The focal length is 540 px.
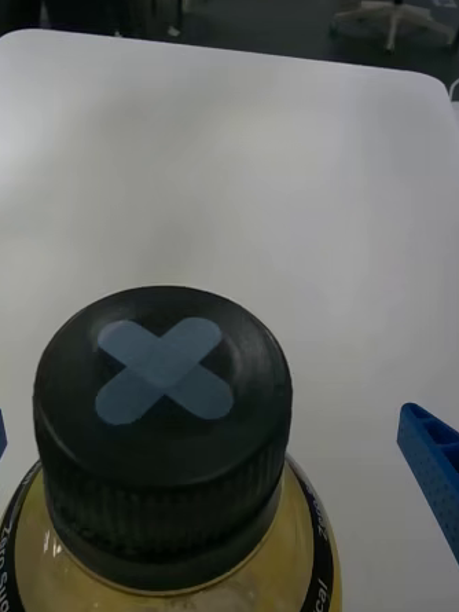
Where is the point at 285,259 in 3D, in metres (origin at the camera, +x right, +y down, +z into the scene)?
(0.041, -0.035, 0.403)

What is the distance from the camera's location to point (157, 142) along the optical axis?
525mm

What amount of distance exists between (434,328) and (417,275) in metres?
0.053

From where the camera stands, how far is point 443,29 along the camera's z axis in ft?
10.146

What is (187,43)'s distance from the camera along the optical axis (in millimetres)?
2908

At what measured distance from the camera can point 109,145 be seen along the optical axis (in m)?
0.514

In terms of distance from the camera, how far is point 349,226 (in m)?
0.440

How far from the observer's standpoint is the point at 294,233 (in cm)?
42.9

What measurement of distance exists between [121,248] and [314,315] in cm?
15.0

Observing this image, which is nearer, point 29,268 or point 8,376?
point 8,376

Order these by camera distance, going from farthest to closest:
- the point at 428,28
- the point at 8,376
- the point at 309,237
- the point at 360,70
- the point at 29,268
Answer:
the point at 428,28
the point at 360,70
the point at 309,237
the point at 29,268
the point at 8,376

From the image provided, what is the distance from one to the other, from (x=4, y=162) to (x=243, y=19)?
10.645 feet

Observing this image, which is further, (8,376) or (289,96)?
(289,96)

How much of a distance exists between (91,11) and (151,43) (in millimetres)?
557

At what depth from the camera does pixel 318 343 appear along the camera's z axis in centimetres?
34.6

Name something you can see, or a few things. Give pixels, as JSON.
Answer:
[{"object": "cap", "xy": [162, 409]}]

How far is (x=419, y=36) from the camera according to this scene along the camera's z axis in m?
3.128

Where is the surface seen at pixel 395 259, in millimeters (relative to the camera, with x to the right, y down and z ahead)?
(125, -36, 412)
